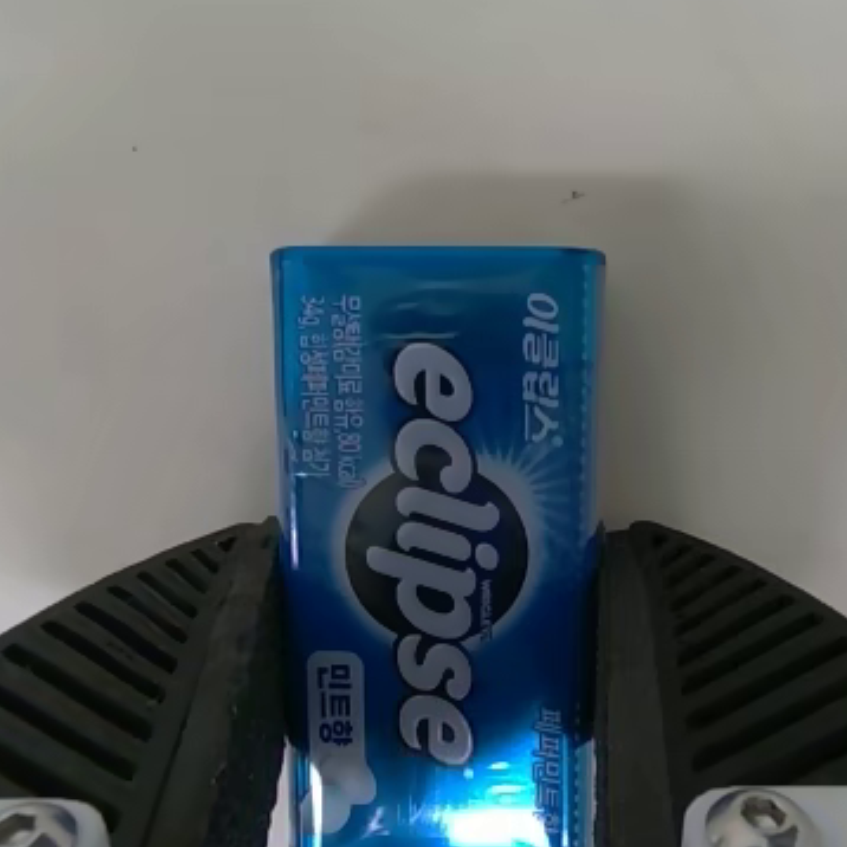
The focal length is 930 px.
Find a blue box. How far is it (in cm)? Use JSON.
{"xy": [434, 379], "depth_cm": 10.0}
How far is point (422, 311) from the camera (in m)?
0.10
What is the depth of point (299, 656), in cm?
10.5
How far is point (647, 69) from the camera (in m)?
0.12
